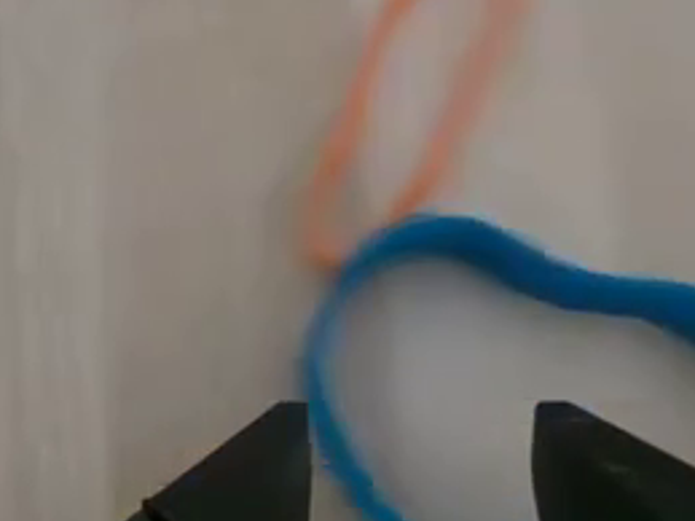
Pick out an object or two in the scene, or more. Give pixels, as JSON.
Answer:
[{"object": "orange band", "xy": [406, 81]}, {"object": "blue band", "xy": [693, 404]}]

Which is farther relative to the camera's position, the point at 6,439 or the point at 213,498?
the point at 6,439

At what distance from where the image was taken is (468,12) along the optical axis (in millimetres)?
175

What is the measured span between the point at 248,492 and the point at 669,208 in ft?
0.390

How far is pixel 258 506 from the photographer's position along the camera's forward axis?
0.247ft

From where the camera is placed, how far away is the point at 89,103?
15.7 cm

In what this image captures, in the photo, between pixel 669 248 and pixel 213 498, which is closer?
pixel 213 498

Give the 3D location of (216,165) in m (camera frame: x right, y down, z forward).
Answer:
(-0.024, -0.017, 0.157)

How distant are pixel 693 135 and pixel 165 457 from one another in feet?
0.389

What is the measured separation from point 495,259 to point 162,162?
0.062 metres

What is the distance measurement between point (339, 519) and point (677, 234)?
0.084 m

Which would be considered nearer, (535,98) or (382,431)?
(382,431)

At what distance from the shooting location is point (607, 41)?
178mm

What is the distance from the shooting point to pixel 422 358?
15.1 cm

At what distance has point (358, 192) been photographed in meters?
0.159

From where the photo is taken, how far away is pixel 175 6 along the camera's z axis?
16.6cm

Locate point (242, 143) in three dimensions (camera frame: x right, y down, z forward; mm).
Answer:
(-19, -21, 159)

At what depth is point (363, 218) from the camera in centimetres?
15.8
